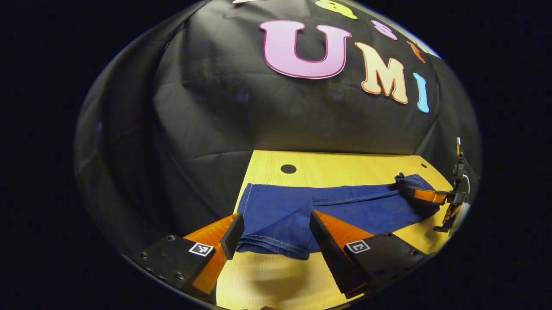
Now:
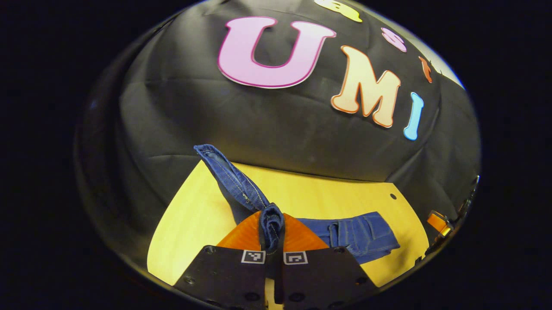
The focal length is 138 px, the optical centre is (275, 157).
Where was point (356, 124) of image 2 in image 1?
[383, 103]
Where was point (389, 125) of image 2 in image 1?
[405, 101]
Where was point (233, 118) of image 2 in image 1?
[286, 107]
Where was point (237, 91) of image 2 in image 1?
[289, 83]
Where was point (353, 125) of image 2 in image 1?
[380, 104]
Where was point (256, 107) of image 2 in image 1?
[306, 96]
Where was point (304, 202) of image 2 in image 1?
[361, 174]
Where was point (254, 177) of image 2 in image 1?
[311, 163]
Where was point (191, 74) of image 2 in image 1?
[237, 70]
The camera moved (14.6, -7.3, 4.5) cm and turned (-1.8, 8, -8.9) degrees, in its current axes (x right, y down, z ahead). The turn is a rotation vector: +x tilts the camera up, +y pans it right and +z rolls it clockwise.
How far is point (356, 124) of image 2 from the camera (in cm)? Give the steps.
Same point in image 1: (383, 103)
Lens distortion: too large to triangulate
Depth by eye ≈ 43.6 cm
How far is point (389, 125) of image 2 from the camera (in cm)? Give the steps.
Same point in image 1: (405, 101)
Lens distortion: too large to triangulate
Depth by eye ≈ 43.5 cm
